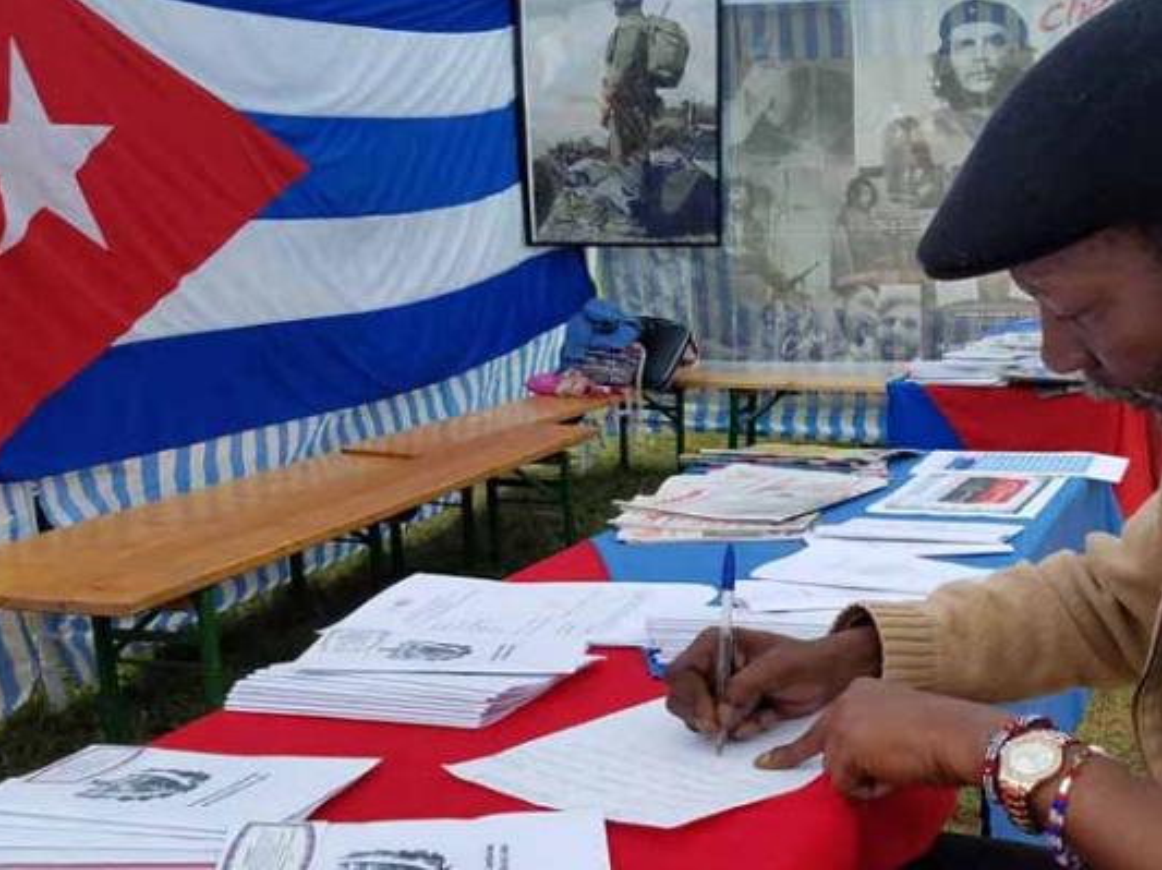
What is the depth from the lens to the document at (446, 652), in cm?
152.3
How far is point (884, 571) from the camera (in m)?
1.889
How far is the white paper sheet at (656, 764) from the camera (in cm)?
121.2
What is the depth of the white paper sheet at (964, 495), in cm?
239.8
